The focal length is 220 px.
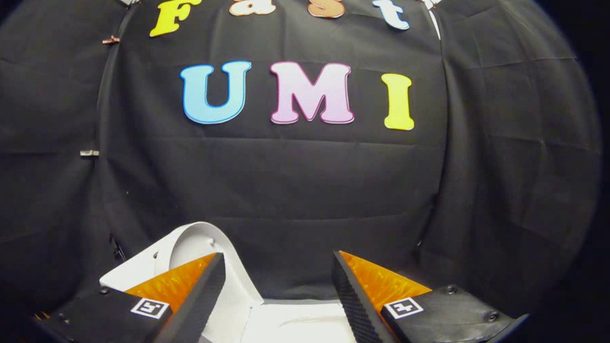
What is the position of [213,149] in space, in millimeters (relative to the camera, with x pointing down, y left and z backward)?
(-105, 388, -888)

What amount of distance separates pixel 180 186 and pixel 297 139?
1.874 ft

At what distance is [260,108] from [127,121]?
69.3 cm

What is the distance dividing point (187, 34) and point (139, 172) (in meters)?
0.861

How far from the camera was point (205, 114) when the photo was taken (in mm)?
874

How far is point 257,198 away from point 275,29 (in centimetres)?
93.4

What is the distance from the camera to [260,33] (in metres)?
0.875

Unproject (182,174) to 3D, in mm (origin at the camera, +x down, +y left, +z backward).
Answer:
(18, 533, -875)

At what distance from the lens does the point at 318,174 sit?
3.108 ft

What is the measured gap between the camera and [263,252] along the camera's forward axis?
968 millimetres

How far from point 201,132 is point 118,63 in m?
0.813

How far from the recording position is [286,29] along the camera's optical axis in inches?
34.74

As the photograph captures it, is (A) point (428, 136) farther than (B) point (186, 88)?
Yes

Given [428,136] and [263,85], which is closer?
[263,85]

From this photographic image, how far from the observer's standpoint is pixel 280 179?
36.68 inches

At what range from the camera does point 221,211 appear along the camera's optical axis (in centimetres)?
91.7

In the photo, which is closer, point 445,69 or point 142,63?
point 142,63

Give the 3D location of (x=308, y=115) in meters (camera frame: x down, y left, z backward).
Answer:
(-0.272, -0.019, -0.925)

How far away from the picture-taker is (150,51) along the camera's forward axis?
82.0 centimetres

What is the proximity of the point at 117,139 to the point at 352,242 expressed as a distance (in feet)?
4.319

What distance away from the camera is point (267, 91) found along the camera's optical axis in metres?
0.899
